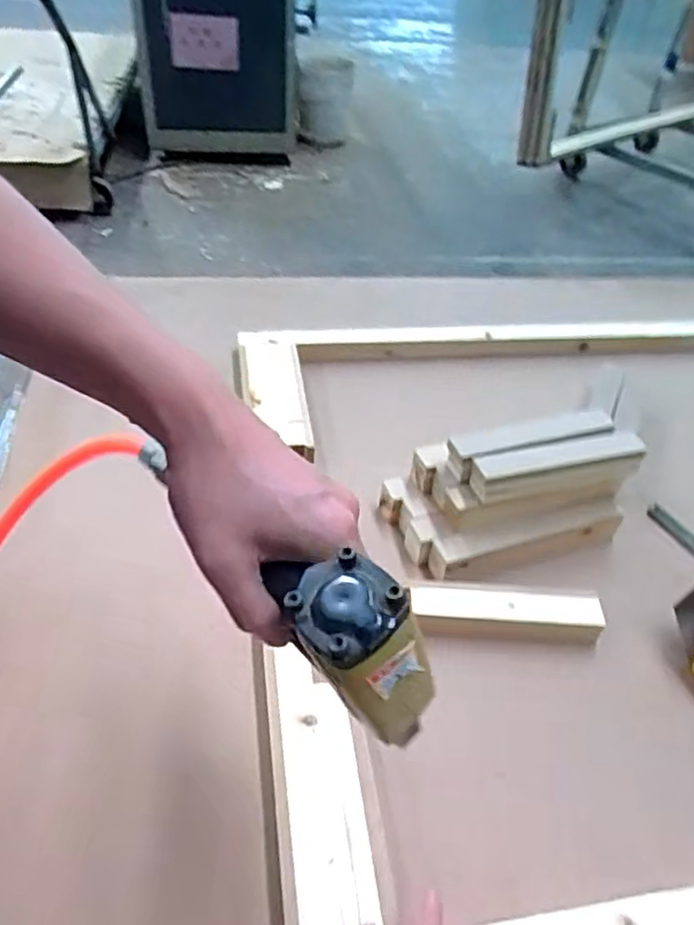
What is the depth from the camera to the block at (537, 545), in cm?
71.5
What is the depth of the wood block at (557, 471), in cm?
69.7
